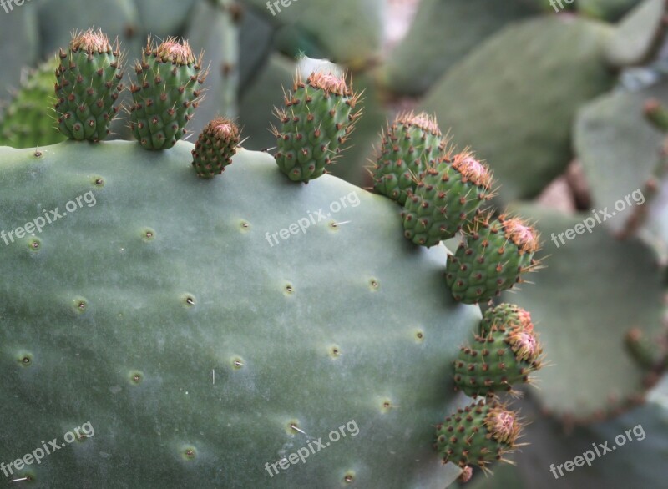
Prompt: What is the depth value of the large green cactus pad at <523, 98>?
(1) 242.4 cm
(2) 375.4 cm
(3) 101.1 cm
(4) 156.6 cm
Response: 3

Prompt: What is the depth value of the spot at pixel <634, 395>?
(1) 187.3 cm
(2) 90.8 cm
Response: 2

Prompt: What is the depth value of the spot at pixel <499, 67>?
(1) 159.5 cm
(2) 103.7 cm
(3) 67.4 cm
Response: 2

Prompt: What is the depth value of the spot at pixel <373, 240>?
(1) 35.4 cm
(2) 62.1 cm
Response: 2

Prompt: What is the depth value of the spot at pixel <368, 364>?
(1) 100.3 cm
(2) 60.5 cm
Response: 2

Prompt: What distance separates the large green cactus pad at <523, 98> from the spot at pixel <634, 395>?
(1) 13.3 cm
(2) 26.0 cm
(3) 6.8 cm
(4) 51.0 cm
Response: 2

